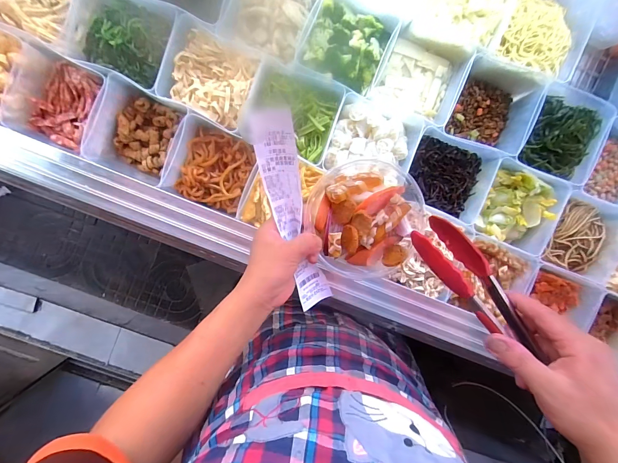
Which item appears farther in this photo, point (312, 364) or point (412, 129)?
point (412, 129)

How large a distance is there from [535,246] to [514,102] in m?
0.346

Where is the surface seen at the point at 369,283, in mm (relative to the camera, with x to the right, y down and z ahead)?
(125, 109, 641)

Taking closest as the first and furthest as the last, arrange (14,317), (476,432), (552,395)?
(552,395), (14,317), (476,432)

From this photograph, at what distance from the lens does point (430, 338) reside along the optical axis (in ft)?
1.879

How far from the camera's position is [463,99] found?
711mm

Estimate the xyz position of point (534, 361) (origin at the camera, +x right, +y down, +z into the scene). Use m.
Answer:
(0.228, 0.132, 0.312)

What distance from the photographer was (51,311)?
1.183m

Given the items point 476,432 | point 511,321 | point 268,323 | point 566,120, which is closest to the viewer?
point 511,321

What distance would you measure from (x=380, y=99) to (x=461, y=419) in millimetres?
1663

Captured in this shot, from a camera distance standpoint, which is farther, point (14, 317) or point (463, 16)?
point (14, 317)

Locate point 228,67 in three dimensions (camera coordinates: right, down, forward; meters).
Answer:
(-0.175, -0.354, 0.666)

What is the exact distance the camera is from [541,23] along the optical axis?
2.029ft

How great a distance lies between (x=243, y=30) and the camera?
0.647 meters

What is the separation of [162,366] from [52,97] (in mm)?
593

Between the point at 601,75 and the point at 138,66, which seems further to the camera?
the point at 601,75

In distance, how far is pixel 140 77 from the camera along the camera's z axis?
61.8 cm

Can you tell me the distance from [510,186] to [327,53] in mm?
524

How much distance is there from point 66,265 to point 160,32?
3.973ft

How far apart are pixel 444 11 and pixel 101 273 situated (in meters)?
1.535

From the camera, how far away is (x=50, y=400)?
3.752 ft

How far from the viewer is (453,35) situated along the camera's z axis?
0.652m

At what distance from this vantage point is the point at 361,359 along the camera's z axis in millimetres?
381
